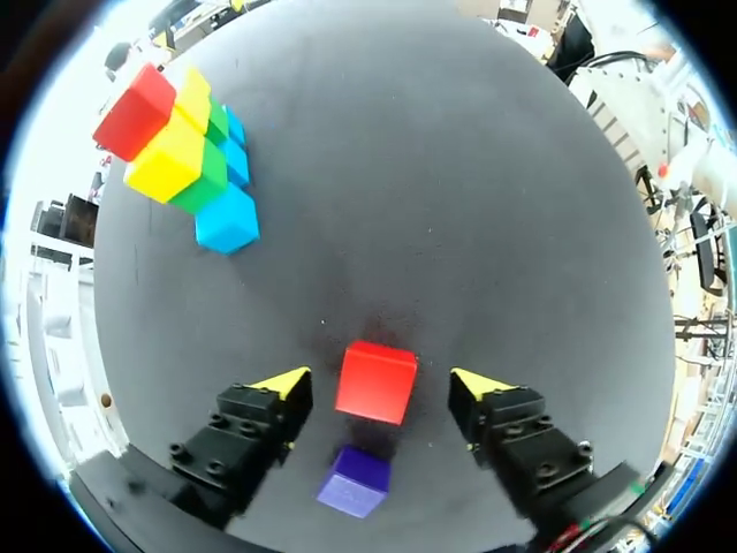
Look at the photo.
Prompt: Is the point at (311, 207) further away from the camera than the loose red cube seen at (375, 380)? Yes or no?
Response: Yes.

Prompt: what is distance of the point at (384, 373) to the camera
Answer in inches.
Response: 3.9 in.

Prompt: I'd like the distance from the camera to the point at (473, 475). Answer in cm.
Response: 11.3 cm.

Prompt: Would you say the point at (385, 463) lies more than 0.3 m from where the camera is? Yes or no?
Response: No.

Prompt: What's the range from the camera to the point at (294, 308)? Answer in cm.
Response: 13.3 cm.

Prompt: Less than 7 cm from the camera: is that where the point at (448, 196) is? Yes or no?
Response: No.

